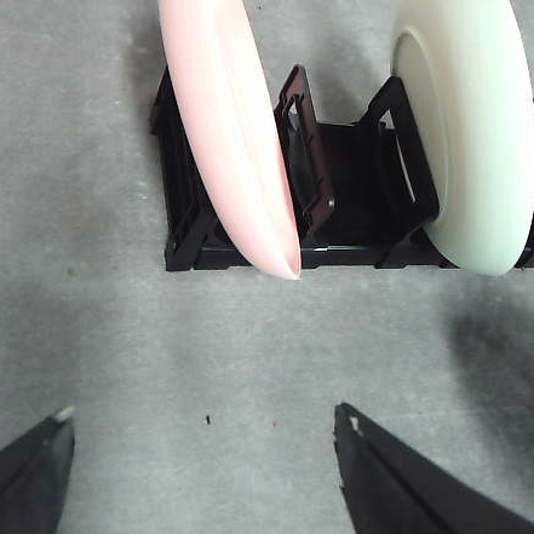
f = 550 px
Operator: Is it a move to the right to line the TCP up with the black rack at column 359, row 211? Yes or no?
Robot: Yes
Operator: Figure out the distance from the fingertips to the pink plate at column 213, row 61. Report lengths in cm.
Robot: 15.9 cm
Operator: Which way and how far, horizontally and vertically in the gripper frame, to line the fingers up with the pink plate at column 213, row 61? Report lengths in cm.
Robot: 0.2 cm right and 8.0 cm up
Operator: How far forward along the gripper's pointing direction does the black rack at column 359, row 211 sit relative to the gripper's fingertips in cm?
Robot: 29.3 cm
